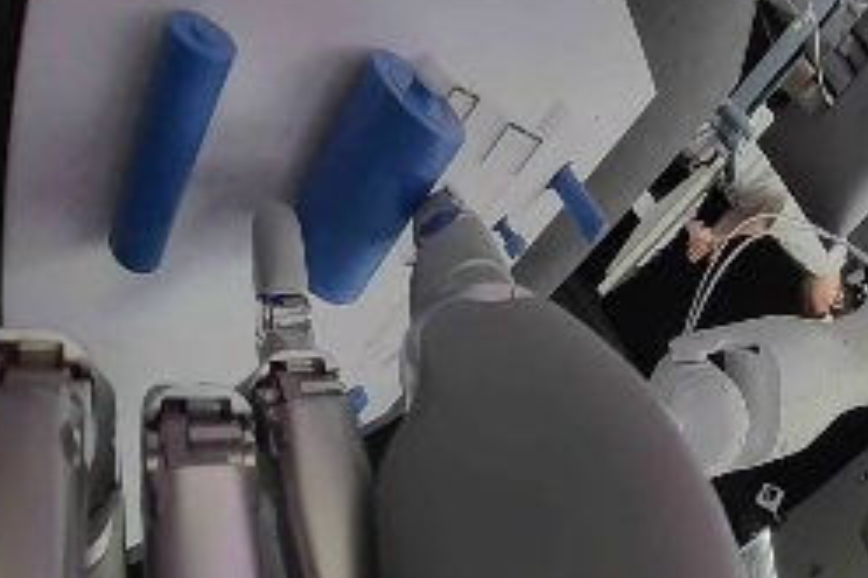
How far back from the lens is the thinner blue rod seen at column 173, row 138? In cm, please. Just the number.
8

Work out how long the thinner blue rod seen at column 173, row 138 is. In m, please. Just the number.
0.05

